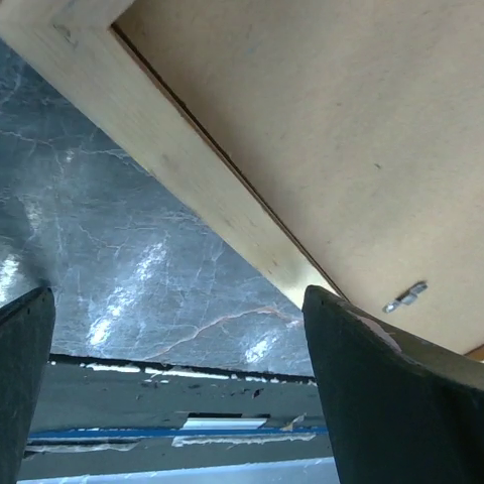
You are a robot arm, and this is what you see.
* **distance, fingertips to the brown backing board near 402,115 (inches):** 3.6
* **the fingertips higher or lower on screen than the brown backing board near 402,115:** lower
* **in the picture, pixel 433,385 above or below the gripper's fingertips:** below
